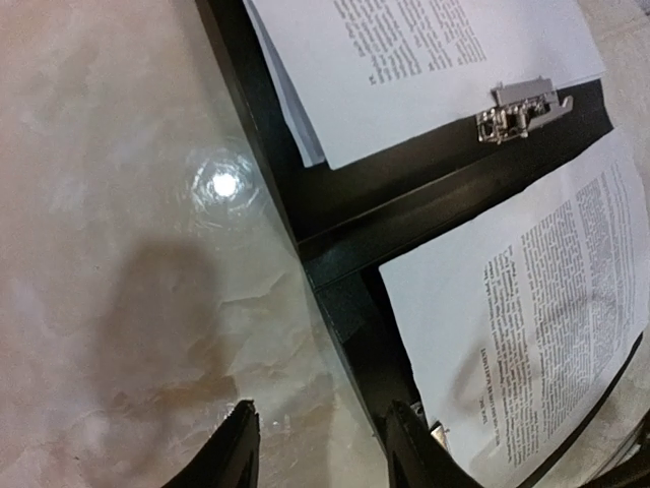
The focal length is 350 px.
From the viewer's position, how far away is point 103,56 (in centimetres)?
10.3

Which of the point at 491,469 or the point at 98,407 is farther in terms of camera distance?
the point at 491,469

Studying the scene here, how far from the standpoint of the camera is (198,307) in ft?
0.384

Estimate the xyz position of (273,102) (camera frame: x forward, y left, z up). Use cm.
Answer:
(12.1, 1.8, 5.1)

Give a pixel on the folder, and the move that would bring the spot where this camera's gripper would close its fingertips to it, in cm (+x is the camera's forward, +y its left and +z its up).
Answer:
[406, 216], offset (4.9, -3.5, 6.2)

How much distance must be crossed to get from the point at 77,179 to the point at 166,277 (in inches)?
1.94

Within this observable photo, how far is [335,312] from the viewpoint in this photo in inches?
5.17

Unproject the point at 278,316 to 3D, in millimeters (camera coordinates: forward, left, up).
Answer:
(127, 16, -29)

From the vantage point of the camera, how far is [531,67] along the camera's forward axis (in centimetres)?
16.8

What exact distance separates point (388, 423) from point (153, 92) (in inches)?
5.44

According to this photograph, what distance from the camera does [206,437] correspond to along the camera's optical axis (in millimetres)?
116

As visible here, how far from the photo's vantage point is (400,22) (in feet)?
0.431

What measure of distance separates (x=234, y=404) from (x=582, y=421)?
11.00 inches

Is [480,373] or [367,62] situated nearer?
[367,62]

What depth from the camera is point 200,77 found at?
0.117m

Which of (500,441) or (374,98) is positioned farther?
(500,441)

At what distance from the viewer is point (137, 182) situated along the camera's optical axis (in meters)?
0.110

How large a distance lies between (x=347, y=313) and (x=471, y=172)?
0.295ft
